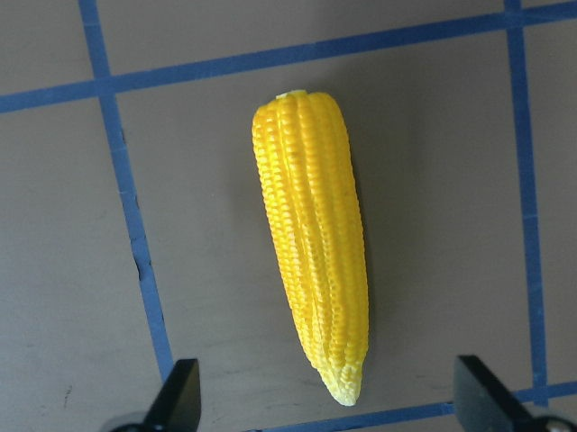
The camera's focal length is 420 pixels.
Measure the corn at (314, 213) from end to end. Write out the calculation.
Actual size ~ 18.0 cm
Endpoints: (290, 92), (352, 404)
Apparent size = sqrt((352 - 290)**2 + (404 - 92)**2) = 318 px
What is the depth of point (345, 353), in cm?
22.8
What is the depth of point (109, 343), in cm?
26.6
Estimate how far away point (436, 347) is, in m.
0.269
